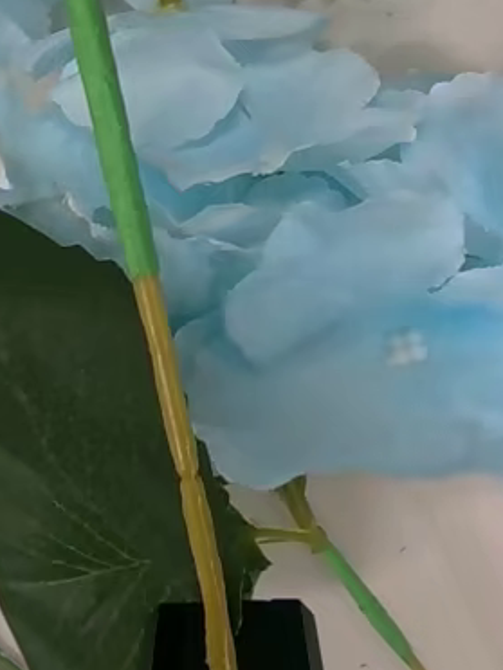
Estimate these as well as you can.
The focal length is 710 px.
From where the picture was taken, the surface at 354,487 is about 19.7 centimeters away.
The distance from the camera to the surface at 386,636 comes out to 22.2 centimeters.
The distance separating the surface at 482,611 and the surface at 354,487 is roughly 5.2 centimeters.
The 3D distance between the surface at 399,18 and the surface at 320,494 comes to 12.5 centimeters.
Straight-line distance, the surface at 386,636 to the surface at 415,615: 1.4 centimeters.
